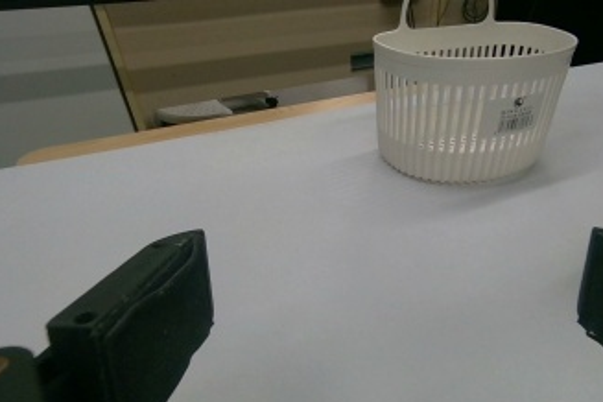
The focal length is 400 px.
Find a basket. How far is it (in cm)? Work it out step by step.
Location: (469, 98)
Opposite edges: (377, 91), (559, 91)
Apparent size = 559 - 377 = 182 px
True size ≈ 13.8 cm
Distance = focal length * true size / apparent size = 400 * 13.8 / 182 = 30.3 cm
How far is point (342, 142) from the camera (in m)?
0.40
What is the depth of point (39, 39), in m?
1.10
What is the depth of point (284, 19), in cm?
135.5
